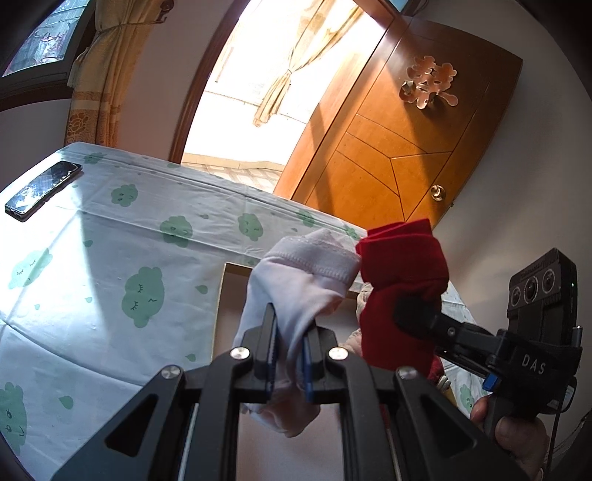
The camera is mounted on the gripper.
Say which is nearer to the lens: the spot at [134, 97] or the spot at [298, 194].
spot at [134, 97]
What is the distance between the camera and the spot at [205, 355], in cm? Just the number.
16.8
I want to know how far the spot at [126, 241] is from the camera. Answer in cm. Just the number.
20.7
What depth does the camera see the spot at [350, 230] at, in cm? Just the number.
51.1
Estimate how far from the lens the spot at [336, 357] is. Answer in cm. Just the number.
7.2
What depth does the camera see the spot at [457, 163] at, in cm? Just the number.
67.4
